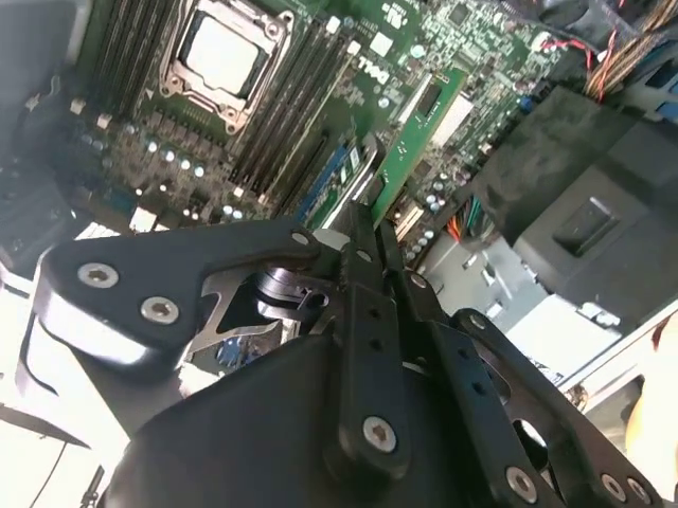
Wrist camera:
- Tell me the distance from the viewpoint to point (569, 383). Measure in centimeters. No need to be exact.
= 29
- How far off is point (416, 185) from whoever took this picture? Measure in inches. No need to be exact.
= 15
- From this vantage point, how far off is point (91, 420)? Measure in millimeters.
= 71
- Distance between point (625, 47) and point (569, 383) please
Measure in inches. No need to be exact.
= 9
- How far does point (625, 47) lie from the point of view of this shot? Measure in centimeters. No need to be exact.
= 26
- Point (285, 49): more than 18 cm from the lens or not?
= Yes
